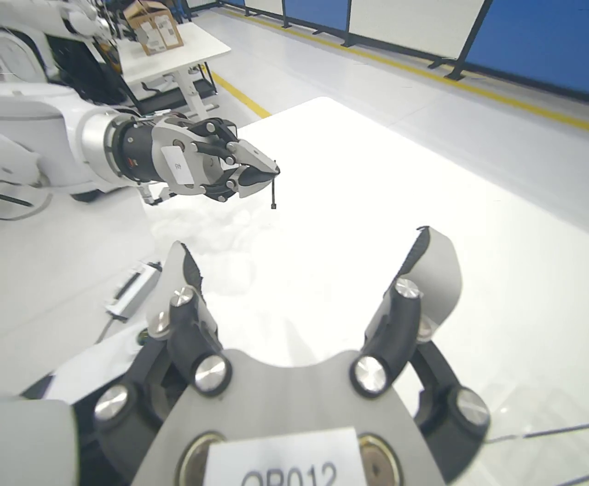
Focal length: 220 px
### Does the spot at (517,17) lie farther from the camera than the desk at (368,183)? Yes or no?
Yes

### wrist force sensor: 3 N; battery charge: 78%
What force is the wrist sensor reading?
3 N

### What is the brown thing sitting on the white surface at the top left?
A cardboard box

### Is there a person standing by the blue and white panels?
No, nobody is standing there.

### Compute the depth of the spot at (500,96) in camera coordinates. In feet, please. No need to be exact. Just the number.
5

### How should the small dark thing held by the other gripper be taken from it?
Grip its free lower end gently, and let the other gripper open before pulling it away.

